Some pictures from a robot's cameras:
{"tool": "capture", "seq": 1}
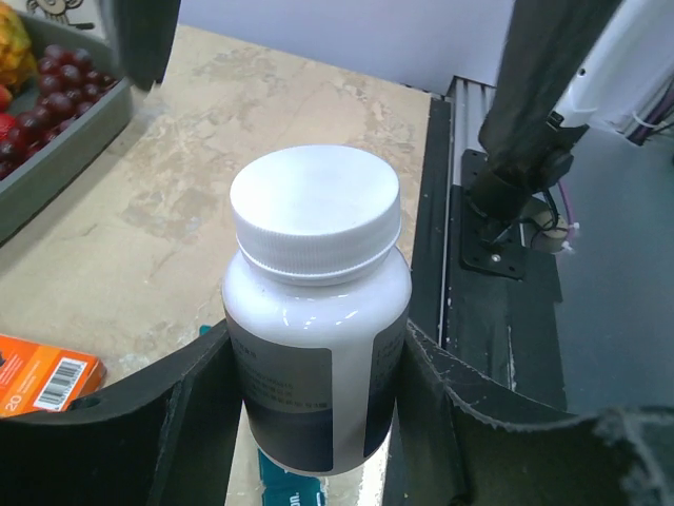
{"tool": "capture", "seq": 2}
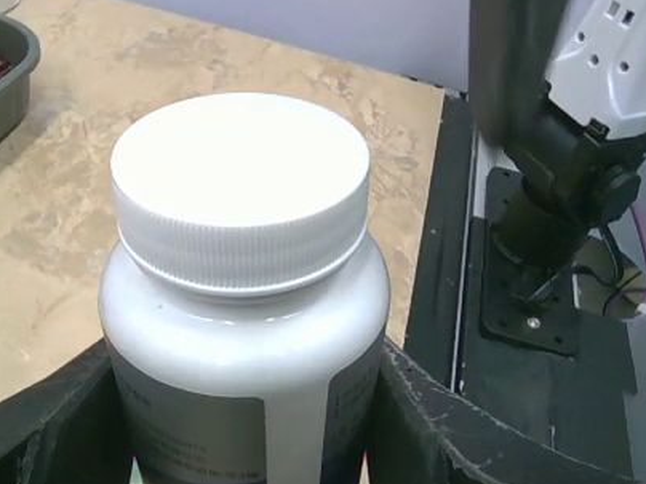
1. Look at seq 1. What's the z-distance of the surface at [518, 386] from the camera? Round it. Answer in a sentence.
The camera sees the surface at [518, 386] at a depth of 36 cm.
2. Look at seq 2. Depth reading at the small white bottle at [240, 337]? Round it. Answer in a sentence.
The image puts the small white bottle at [240, 337] at a depth of 9 cm.
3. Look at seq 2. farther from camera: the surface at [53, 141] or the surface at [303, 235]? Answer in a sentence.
Checking the surface at [53, 141] against the surface at [303, 235], the farther from the camera turns out to be the surface at [53, 141].
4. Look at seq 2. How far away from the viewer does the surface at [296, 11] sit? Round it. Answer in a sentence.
The surface at [296, 11] sits 72 cm from the camera.
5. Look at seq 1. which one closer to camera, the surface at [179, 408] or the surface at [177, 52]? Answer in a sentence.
For the surface at [179, 408] versus the surface at [177, 52], closer to the camera is the surface at [179, 408].
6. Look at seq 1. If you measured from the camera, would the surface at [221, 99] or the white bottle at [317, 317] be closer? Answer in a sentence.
Of the surface at [221, 99] and the white bottle at [317, 317], the shallower in depth is the white bottle at [317, 317].
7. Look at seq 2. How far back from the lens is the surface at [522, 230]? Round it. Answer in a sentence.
Looking through the camera, the surface at [522, 230] is about 48 cm away.
